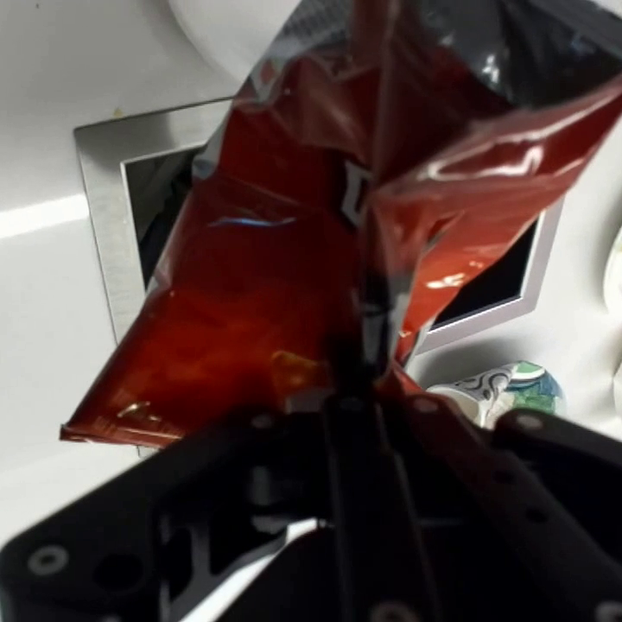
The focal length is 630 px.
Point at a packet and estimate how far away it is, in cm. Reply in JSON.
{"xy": [425, 111], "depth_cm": 11.3}
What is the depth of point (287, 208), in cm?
13.9
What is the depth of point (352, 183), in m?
0.129
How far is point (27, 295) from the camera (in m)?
0.274
